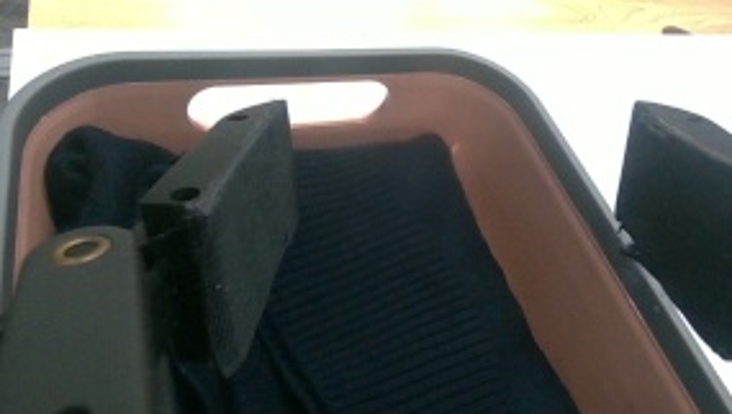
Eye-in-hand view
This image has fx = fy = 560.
**Question:** the depth at point (150, 160)? In m, please. Roughly is fine.
**Answer:** 0.22 m.

**Question:** Is the separation between point (699, 255) and the camera under 0.16 m? Yes or no?
**Answer:** Yes.

**Question:** What distance separates point (666, 194) from the camera? In m, please. Roughly is fine.
**Answer:** 0.10 m.

**Question:** What distance is point (91, 45) from the camera at? In m, please. Roughly is fine.
**Answer:** 0.34 m.

**Question:** Point (68, 75) — depth? In m, please. Roughly is fine.
**Answer:** 0.20 m.

**Question:** What's the depth to point (245, 52)? In m, please. Roughly is fine.
**Answer:** 0.22 m.

**Question:** Tell me how far into the scene point (21, 19) sits, measured from the camera. In m, please. Roughly is fine.
**Answer:** 1.26 m.

